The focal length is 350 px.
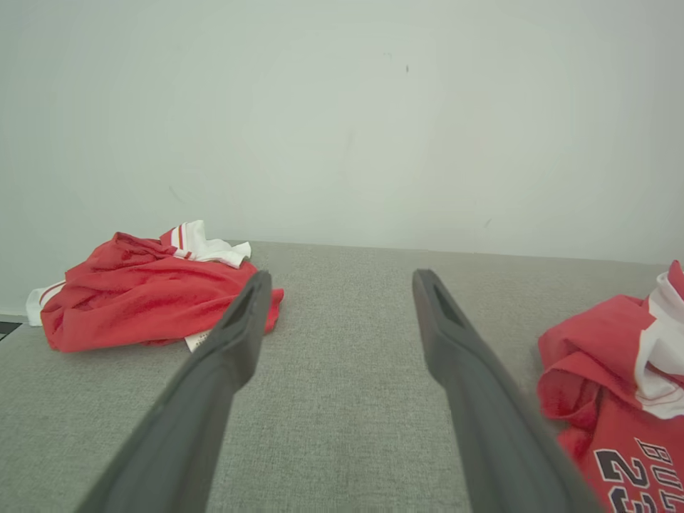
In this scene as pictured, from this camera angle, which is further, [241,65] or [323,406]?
[241,65]

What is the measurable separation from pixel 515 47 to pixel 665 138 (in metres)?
0.319

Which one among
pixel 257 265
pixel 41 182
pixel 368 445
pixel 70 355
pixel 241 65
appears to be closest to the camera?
pixel 368 445

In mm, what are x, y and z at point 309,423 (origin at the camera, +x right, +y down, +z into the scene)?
(-22, 114, 231)

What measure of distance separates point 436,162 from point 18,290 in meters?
0.924

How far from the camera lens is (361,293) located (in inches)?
14.59

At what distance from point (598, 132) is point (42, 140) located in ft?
3.202

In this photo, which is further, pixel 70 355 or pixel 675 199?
pixel 675 199

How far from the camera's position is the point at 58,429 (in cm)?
22.1

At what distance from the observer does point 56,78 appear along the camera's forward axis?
0.569 m

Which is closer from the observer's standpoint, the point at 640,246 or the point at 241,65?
the point at 241,65

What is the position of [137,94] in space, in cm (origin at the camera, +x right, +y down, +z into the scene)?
(-34.2, -27.2, 57.9)

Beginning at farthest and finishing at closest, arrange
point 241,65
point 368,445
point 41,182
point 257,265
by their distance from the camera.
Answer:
point 41,182, point 241,65, point 257,265, point 368,445

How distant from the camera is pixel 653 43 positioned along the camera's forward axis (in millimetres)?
539

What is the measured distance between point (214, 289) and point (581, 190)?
2.141ft

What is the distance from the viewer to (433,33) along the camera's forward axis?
21.32 inches

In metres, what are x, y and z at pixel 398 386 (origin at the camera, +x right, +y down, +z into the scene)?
(0.043, 0.099, 0.259)

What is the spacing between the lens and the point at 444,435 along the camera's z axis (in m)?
0.226

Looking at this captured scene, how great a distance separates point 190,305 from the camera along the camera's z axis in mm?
294

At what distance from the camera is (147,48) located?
55.2 cm

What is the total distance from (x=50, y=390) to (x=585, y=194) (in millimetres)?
799

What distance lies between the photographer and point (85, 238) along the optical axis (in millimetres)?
681

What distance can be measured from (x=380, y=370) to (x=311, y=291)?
131 mm
